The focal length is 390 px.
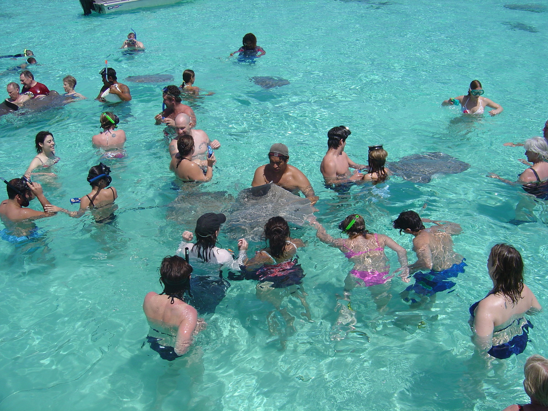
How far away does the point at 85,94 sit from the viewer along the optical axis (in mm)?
11305

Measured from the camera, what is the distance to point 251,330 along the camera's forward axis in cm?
454

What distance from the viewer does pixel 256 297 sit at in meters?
4.79

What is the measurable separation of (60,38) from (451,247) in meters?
17.8

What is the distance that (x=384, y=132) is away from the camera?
8969mm

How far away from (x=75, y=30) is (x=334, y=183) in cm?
1638

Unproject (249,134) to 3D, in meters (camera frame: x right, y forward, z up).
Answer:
(-0.58, 9.07, 1.66)

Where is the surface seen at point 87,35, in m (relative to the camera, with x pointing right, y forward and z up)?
(-7.95, 16.58, 7.25)

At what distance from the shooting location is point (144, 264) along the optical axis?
5461 mm

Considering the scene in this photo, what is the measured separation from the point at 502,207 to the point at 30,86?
11308mm

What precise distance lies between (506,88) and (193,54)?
408 inches

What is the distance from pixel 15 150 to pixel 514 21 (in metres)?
18.8

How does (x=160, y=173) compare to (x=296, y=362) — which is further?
(x=160, y=173)

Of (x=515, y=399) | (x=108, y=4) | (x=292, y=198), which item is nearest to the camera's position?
(x=515, y=399)

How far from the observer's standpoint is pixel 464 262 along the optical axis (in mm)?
4672

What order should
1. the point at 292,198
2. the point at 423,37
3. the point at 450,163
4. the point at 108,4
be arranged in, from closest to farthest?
the point at 292,198 → the point at 450,163 → the point at 423,37 → the point at 108,4

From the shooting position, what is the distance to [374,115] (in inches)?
382

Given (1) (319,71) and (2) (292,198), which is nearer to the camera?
(2) (292,198)

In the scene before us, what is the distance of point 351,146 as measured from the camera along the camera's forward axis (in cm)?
850

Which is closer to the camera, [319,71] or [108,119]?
[108,119]

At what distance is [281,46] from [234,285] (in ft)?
38.9

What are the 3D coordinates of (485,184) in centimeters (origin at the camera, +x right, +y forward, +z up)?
(378, 695, 38)

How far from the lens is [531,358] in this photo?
2.57 metres
